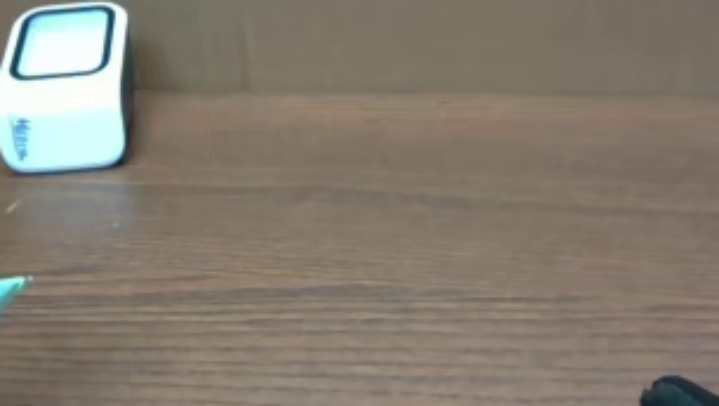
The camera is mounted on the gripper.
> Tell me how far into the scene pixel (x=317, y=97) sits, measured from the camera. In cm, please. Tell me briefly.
Roughly 63.6 cm.
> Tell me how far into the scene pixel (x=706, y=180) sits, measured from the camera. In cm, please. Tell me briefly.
Roughly 50.7 cm.
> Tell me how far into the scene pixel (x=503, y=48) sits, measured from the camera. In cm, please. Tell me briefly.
Roughly 60.8 cm.
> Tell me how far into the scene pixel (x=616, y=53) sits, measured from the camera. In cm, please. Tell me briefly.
Roughly 60.1 cm.
